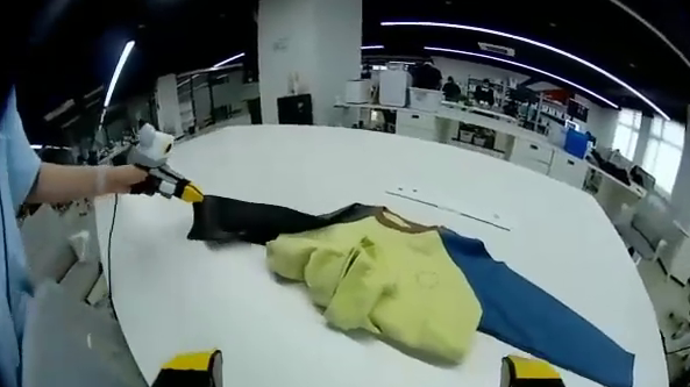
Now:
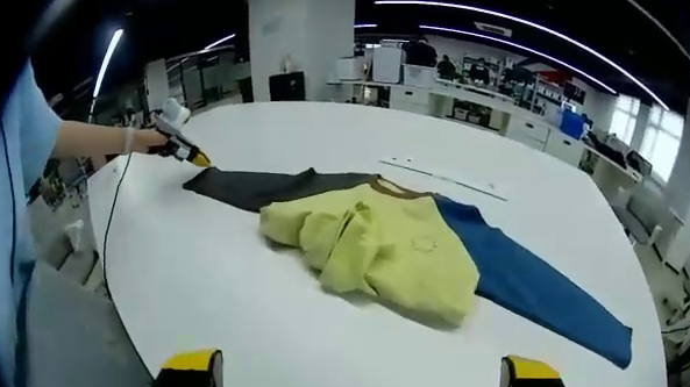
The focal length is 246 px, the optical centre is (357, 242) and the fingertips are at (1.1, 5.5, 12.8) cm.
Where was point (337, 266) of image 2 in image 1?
[341, 304]
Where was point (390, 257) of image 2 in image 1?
[395, 295]
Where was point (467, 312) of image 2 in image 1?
[469, 349]
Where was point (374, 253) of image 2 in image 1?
[378, 292]
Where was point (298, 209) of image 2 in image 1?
[304, 245]
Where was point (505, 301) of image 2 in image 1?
[508, 337]
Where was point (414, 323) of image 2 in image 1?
[417, 361]
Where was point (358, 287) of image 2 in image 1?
[362, 325]
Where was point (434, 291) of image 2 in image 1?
[438, 329]
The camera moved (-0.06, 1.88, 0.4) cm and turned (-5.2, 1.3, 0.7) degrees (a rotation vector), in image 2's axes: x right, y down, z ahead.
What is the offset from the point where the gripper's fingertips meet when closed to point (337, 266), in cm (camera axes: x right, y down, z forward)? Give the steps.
Match in image 1: (341, 304)
Lens distortion: too large to triangulate
Depth by eye: about 26.6 cm
Right of the camera = (x - centre x) * depth / focal length = (337 - 357) * 26.6 / 246 = -2.2 cm
Down from the camera = (y - centre y) * depth / focal length = (266 - 242) * 26.6 / 246 = 2.6 cm
Offset = (right, down, depth) - fingertips = (-2.2, 2.6, 26.6) - (1.1, 5.5, 12.8) = (-3.3, -2.9, 13.8) cm
Between the fingers? no
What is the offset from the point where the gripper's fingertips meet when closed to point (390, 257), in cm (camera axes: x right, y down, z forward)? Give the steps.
Match in image 1: (395, 295)
Lens distortion: too large to triangulate
Depth by eye: about 28.9 cm
Right of the camera = (x - centre x) * depth / focal length = (390 - 357) * 28.9 / 246 = 3.9 cm
Down from the camera = (y - centre y) * depth / focal length = (257 - 242) * 28.9 / 246 = 1.8 cm
Offset = (right, down, depth) - fingertips = (3.9, 1.8, 28.9) - (1.1, 5.5, 12.8) = (2.8, -3.7, 16.1) cm
Between the fingers? no
